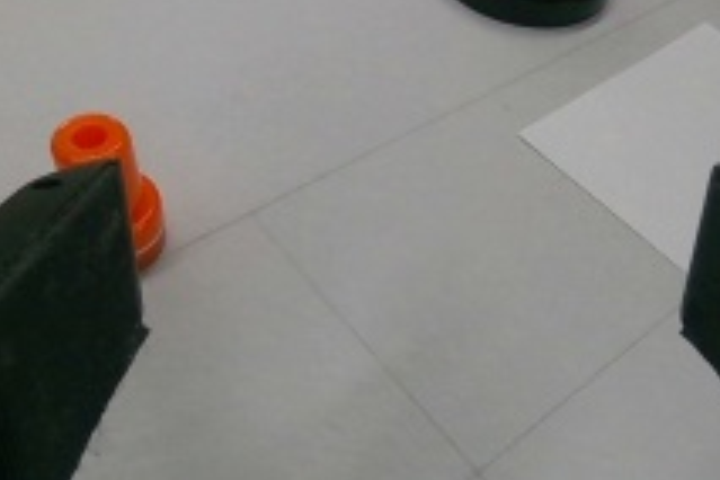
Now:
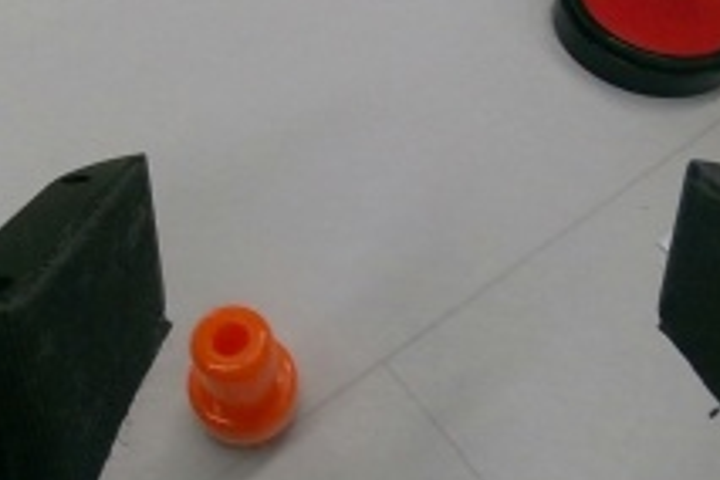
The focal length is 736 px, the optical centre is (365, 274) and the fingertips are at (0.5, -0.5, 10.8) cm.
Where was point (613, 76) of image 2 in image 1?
[486, 8]
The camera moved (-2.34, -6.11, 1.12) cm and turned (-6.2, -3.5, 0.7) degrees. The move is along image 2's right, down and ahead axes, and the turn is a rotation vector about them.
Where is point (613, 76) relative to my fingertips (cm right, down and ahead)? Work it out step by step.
Match in image 1: (486, 8)
Lens distortion: small
Without the rotation = (486, 8) rotated by (6.2, 3.5, -0.7) degrees = (536, -92)
Disparity in y = -92 - 76 = -168 px
Pixels from centre = -92 - 274 = -366 px
Depth = (focal length * move down - pixels from centre * move ahead) / disparity = (736 * (-6.11) - (-366) * 1.12) / (-168) = (-4496.96 - (-409.92)) / (-168) = -4087.04 / (-168) = 24.3 cm
Right of the camera = (x - centre x) * depth / focal length = (613 - 365) * 24.3 / 736 = 8.2 cm
Down from the camera = (y - centre y) * depth / focal length = (76 - 274) * 24.3 / 736 = -6.5 cm
From the fingertips = (right, down, depth) - fingertips = (8.2, -6.5, 24.3) - (0.5, -0.5, 10.8) = (7.7, -6.0, 13.5) cm
Between the fingers? no
